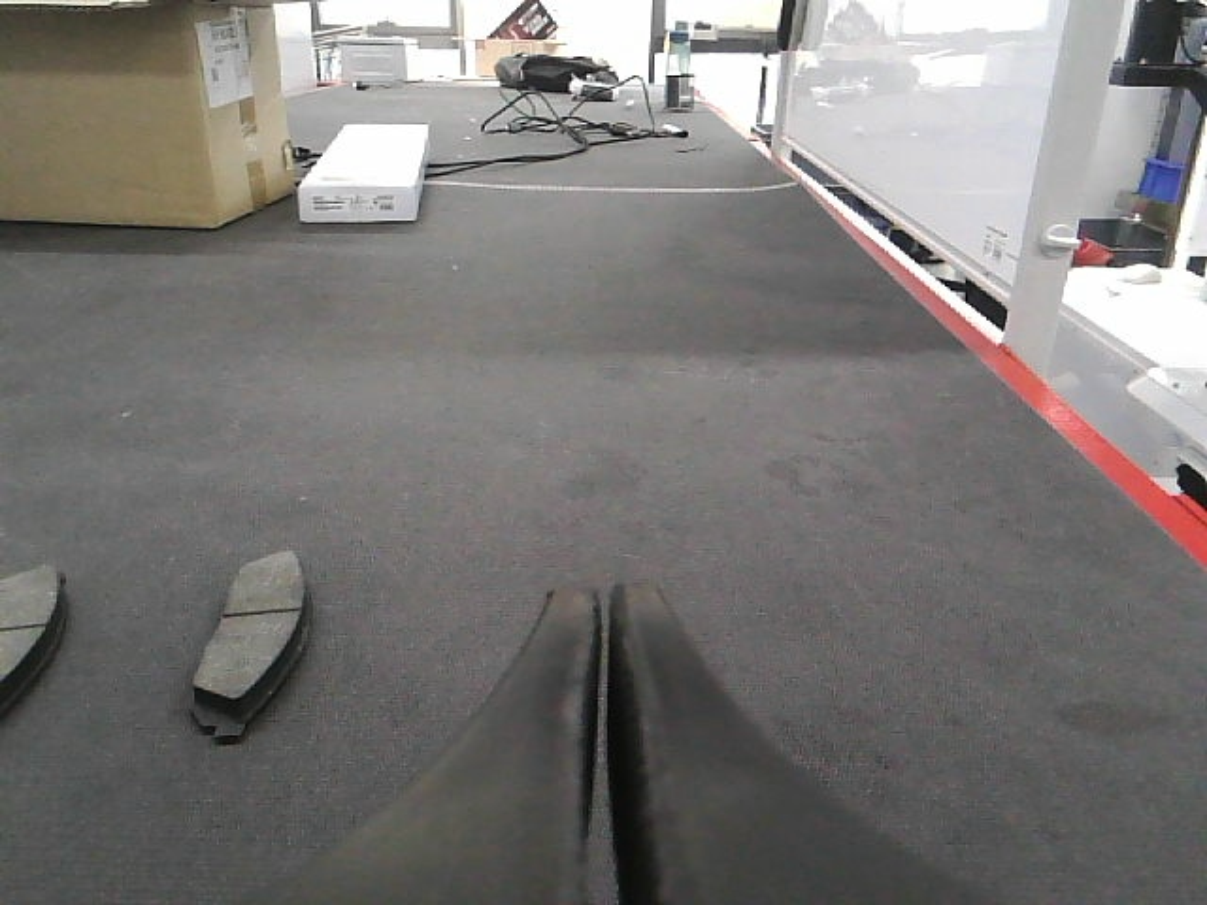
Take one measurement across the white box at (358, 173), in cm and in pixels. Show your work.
Real size ≈ 14.3 cm
Endpoints: (310, 173), (423, 173)
Size in pixels = 423 − 310 = 113 px
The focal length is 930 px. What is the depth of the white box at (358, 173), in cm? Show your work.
Depth = focal length × real size ÷ size in pixels = 930 × 14.3 ÷ 113 = 117.7 cm
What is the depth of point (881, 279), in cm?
95.7
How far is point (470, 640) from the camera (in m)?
0.408
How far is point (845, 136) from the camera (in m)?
1.375
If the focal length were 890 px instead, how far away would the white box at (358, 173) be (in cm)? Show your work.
Depth = focal length × real size ÷ size in pixels = 890 × 14.3 ÷ 113 = 112.6 cm
